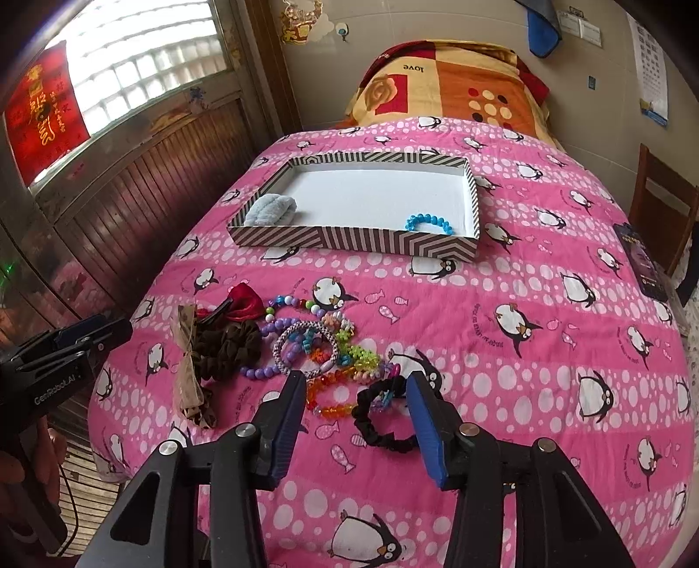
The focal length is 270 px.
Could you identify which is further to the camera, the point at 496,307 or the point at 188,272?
the point at 188,272

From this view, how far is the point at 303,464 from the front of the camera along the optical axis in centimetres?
18.2

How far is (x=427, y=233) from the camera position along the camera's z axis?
0.858 ft

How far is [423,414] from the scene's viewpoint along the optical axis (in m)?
0.09

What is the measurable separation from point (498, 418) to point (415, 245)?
0.628 feet

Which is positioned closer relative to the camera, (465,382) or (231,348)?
(465,382)

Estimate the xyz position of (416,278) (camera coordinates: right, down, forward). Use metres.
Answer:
(0.068, -0.033, 0.278)

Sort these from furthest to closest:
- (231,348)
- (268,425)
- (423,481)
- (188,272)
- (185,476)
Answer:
(188,272) → (231,348) → (423,481) → (268,425) → (185,476)

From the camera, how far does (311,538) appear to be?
0.473ft

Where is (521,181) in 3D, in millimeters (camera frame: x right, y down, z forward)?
(298, -225, 367)

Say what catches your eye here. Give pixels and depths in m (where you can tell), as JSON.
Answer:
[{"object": "quilt", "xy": [545, 349], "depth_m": 0.204}, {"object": "dark phone", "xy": [641, 262]}, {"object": "black scrunchie", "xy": [380, 419], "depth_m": 0.198}]

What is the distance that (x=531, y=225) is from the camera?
1.001 ft

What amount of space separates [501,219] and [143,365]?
0.51 metres

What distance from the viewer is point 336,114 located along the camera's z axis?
759 millimetres

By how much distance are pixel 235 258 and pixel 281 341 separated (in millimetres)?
181

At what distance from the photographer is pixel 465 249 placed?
264 mm

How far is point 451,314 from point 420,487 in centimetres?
15.7

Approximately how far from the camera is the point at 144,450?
7.64 inches
